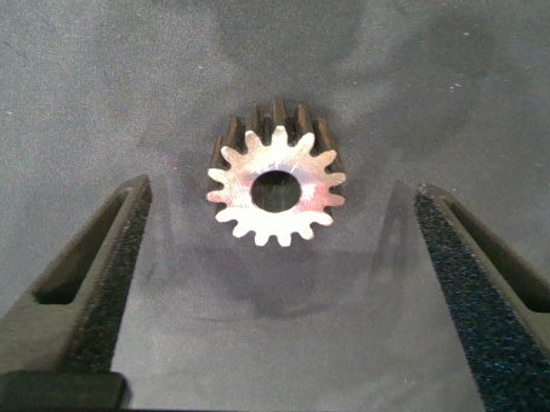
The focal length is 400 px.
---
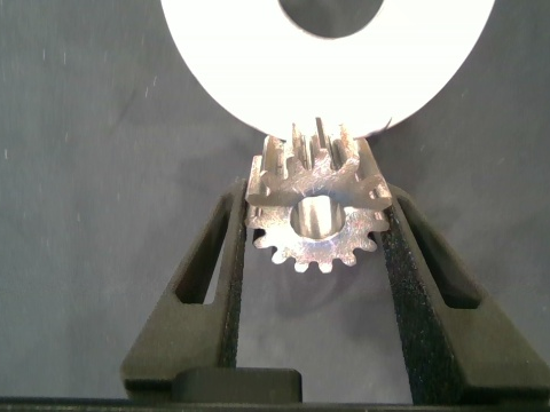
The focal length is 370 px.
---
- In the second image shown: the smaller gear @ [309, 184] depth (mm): 100
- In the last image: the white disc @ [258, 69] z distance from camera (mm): 161
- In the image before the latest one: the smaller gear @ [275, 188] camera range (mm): 128
